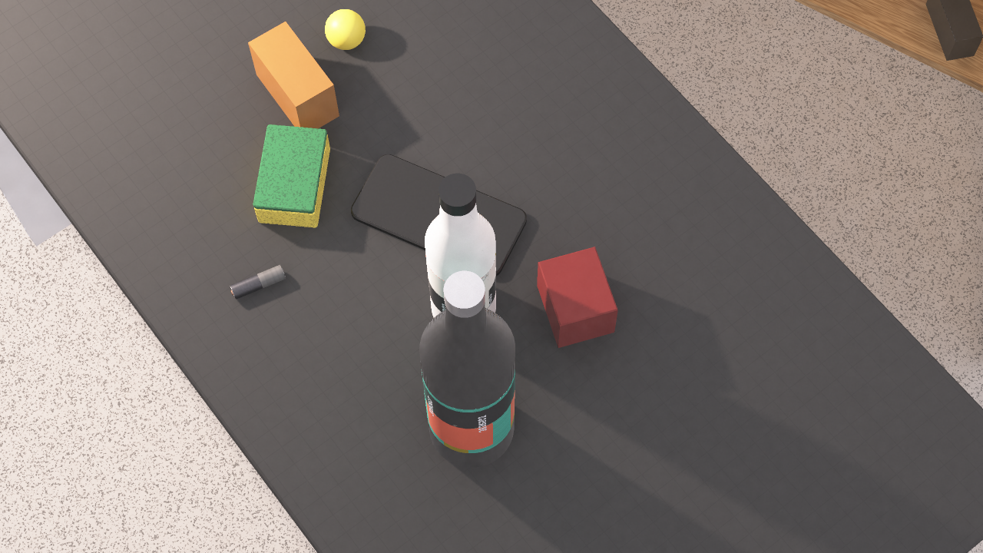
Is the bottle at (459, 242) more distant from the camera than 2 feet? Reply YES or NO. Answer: YES
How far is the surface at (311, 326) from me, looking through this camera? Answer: Depth: 5 feet.
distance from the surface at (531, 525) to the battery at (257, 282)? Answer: Around 1 foot, point to point.
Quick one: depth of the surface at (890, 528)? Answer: Somewhere near 5 feet.
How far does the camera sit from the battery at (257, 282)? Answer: Its depth is about 5 feet.
